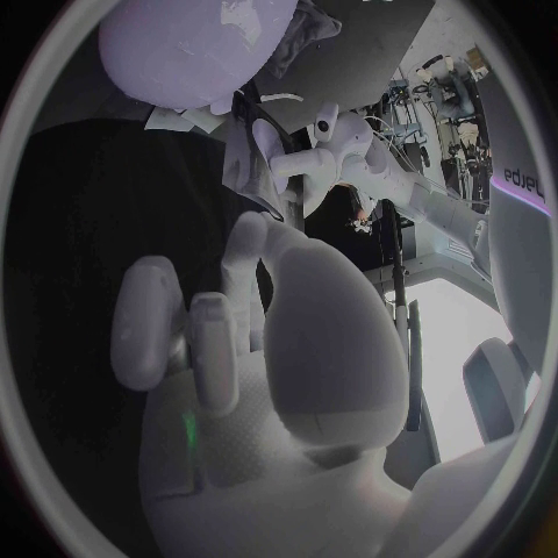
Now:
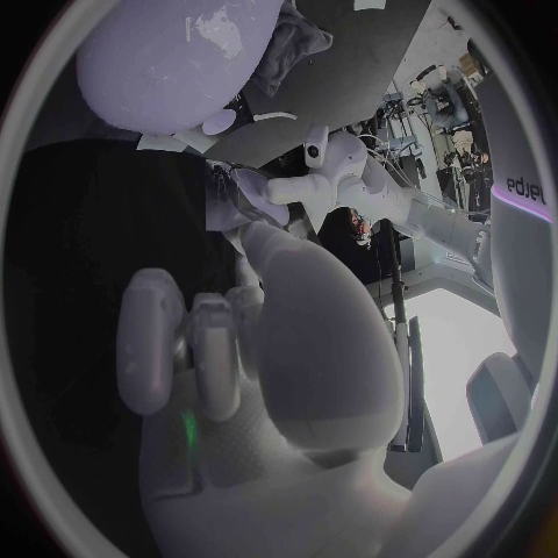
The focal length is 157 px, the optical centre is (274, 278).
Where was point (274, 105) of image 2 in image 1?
[281, 87]
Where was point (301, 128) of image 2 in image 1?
[306, 111]
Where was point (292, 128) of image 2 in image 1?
[297, 110]
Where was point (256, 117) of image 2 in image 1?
[263, 98]
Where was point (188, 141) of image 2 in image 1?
[196, 120]
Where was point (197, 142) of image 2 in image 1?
[204, 122]
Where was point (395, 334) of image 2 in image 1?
[395, 316]
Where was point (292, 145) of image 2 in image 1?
[296, 127]
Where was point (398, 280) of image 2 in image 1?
[399, 264]
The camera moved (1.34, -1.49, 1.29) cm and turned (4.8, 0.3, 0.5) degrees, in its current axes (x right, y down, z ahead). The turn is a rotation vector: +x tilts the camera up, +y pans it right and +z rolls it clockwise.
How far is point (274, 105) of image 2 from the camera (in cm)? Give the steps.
Same point in image 1: (281, 87)
Lens distortion: too large to triangulate
Depth ≈ 30.8 cm
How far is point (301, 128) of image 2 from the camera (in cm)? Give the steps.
Same point in image 1: (306, 111)
Lens distortion: too large to triangulate
Depth ≈ 45.2 cm
